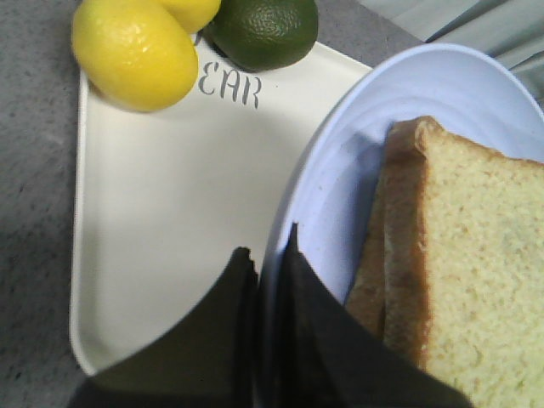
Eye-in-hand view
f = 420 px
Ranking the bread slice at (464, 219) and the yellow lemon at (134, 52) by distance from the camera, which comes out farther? Probably the yellow lemon.
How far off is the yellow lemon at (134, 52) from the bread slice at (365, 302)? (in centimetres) Straight line: 15.4 cm.
